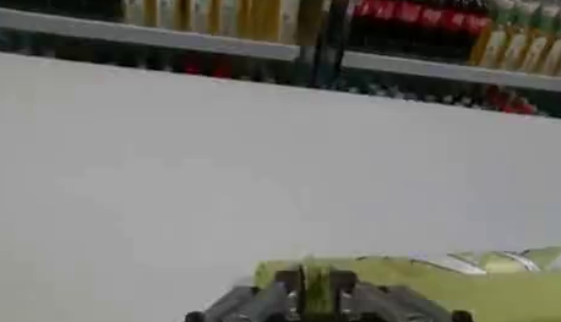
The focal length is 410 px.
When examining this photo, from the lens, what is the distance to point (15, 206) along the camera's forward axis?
0.903 feet

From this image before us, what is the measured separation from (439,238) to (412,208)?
0.131 ft

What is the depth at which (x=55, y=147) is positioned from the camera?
346 millimetres

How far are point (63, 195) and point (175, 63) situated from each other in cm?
93.9

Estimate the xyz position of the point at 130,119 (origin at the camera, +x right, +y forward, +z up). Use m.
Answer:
(-0.151, 0.412, 0.042)

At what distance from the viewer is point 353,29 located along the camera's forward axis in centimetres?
108.2

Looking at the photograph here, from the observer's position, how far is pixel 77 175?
317mm

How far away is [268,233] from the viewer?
29.4 centimetres

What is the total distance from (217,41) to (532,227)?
2.688 feet

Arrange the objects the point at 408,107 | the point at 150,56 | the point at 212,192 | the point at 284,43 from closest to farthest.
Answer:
the point at 212,192 → the point at 408,107 → the point at 284,43 → the point at 150,56

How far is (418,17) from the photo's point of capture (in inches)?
43.19

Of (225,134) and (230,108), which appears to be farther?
(230,108)

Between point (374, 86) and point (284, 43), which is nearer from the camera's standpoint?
point (284, 43)

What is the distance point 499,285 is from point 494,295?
0.065 feet

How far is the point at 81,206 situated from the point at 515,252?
1.057 feet

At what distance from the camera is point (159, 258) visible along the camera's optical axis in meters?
0.255

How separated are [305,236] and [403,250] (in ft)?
0.248

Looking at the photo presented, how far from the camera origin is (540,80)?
4.021ft

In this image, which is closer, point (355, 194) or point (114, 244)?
point (114, 244)

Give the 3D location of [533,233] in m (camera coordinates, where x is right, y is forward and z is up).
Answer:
(0.227, 0.351, -0.065)

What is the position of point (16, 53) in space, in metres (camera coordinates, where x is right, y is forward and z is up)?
(-0.670, 1.049, 0.273)

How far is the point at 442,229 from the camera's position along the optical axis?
33.4 centimetres

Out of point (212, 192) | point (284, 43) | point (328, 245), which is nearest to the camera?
point (328, 245)
